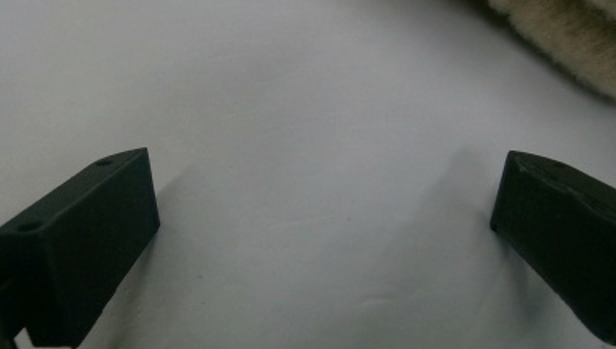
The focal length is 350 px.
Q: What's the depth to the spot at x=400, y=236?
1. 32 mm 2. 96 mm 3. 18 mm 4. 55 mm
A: 2.
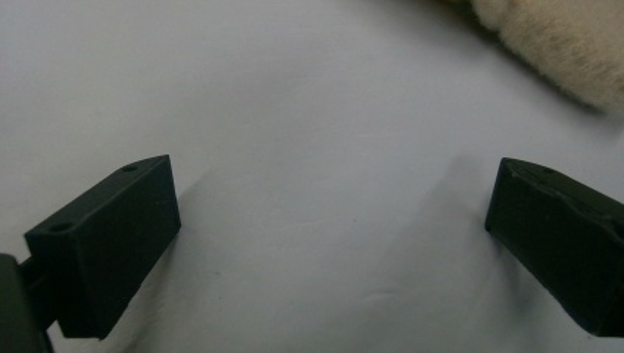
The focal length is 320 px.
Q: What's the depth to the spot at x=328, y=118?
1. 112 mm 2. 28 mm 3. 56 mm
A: 1.
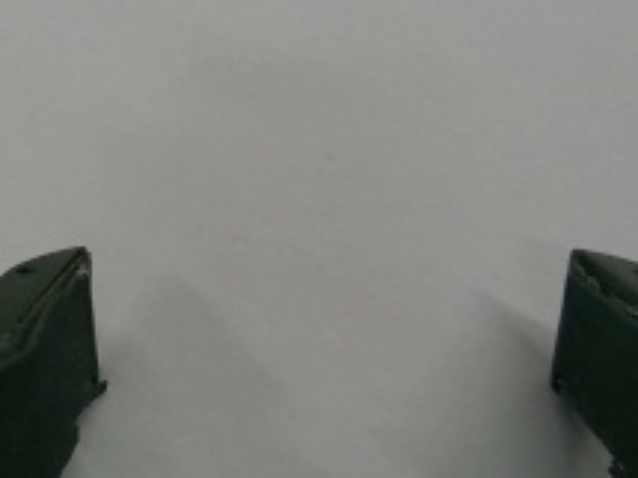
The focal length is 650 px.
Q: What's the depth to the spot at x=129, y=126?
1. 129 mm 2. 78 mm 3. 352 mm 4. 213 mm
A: 1.
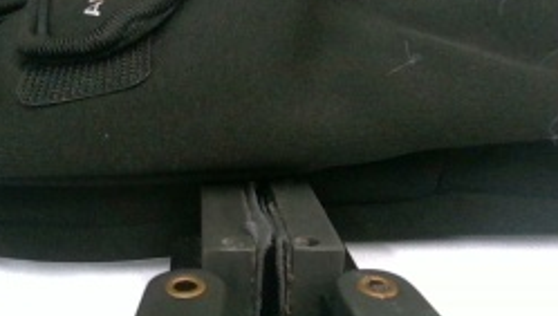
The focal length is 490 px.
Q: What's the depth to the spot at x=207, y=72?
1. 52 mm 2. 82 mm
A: 2.
